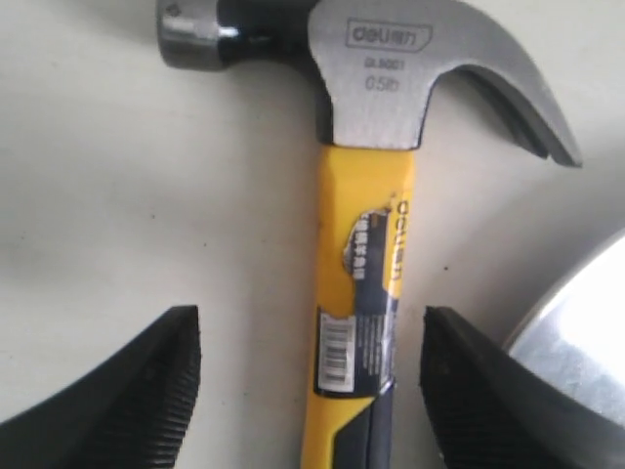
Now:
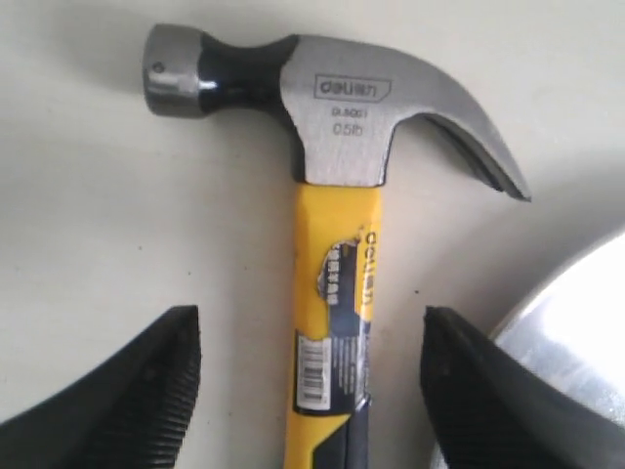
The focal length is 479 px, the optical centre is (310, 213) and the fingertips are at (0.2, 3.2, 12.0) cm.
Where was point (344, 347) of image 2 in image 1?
[369, 325]
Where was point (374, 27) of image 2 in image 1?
out of view
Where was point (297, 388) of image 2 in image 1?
[318, 368]
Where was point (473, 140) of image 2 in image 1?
[520, 97]
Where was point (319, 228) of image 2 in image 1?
[346, 196]
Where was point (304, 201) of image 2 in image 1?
[331, 166]
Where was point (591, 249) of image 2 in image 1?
out of view
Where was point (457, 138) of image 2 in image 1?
[501, 96]
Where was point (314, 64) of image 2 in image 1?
[347, 7]
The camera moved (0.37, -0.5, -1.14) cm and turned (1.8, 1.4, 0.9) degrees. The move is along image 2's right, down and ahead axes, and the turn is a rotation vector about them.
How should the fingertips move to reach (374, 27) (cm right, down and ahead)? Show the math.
In image 1: out of view, so can't triangulate
Depth: about 14.4 cm
Right of the camera = (x - centre x) * depth / focal length = (374 - 310) * 14.4 / 479 = 1.9 cm
Down from the camera = (y - centre y) * depth / focal length = (27 - 213) * 14.4 / 479 = -5.6 cm
From the fingertips = (right, down, depth) - fingertips = (1.9, -5.6, 14.4) - (0.2, 3.2, 12.0) = (1.7, -8.8, 2.4) cm
Would the fingertips close on that exact spot? no
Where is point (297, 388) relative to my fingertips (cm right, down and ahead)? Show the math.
In image 1: (318, 368)
Lens distortion: small
Corrected for the turn = (318, 368) rotated by (-1.8, -1.4, -0.9) degrees = (309, 385)
Shift in x = 309 - 297 = 12 px
Pixels from centre = 309 - 310 = -1 px
Depth = (focal length * move right - pixels from centre * move ahead) / shift = (479 * 0.37 - (-1) * (-1.14)) / 12 = (177.23 - 1.14) / 12 = 176.09 / 12 = 14.7 cm
Right of the camera = (x - centre x) * depth / focal length = (297 - 310) * 14.7 / 479 = -0.4 cm
Down from the camera = (y - centre y) * depth / focal length = (388 - 213) * 14.7 / 479 = 5.4 cm
From the fingertips = (right, down, depth) - fingertips = (-0.4, 5.4, 14.7) - (0.2, 3.2, 12.0) = (-0.6, 2.2, 2.7) cm
Would the fingertips close on that exact spot? no
